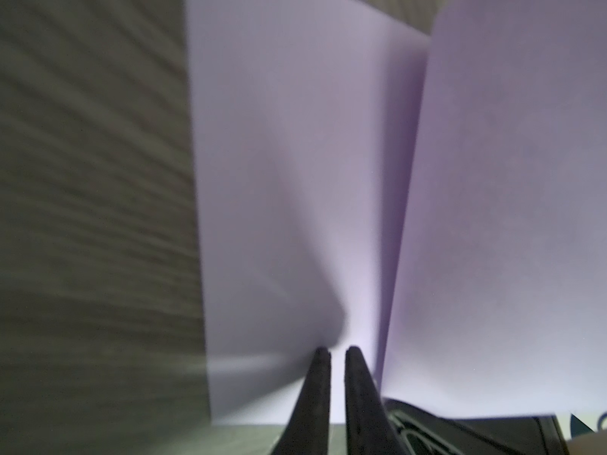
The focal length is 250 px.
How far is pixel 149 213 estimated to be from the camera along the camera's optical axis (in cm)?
4.5

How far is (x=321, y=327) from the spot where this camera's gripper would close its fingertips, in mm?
16

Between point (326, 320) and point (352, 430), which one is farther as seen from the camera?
point (326, 320)

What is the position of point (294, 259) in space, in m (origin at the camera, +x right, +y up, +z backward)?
(-0.002, -0.008, -0.070)

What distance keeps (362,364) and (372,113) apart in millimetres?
72

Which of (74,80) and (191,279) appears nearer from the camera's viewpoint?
(74,80)

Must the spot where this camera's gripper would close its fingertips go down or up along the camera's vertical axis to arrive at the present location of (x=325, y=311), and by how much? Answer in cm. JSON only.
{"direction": "up", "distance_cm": 2.0}

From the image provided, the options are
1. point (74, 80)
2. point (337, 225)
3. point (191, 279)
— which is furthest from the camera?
point (337, 225)

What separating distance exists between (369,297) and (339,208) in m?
0.04

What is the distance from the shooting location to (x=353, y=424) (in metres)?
0.06

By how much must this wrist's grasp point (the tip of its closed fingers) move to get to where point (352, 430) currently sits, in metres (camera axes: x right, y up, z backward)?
(0.000, 0.002, 0.034)

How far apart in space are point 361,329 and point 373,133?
0.08 m

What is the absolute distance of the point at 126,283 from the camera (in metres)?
0.05

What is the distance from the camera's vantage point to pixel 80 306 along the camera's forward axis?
47mm

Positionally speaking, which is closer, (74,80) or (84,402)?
(74,80)

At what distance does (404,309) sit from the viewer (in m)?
0.10

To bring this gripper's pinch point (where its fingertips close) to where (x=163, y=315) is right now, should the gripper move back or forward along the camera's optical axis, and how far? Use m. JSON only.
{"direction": "back", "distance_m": 0.040}

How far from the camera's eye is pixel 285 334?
3.17 inches

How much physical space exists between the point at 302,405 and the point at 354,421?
0.044 ft

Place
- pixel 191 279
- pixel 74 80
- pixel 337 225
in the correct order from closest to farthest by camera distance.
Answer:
1. pixel 74 80
2. pixel 191 279
3. pixel 337 225

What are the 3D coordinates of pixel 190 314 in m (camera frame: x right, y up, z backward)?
(-0.024, -0.017, -0.059)

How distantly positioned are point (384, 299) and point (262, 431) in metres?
0.07

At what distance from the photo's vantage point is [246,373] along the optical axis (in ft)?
0.26

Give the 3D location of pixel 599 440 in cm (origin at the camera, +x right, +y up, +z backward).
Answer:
(14.2, -9.7, -10.9)

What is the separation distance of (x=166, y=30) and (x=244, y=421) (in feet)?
0.32

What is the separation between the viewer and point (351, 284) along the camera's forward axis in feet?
0.30

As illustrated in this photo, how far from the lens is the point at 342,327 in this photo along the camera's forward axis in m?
0.10
